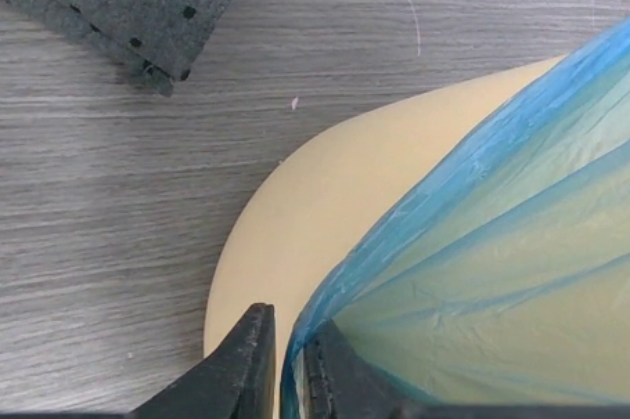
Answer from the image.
| the trash bag at (x=625, y=256) observed depth (cm) | 11.5 |
| the trash bag at (x=625, y=256) sideways distance from gripper (cm) | 6.6 right |
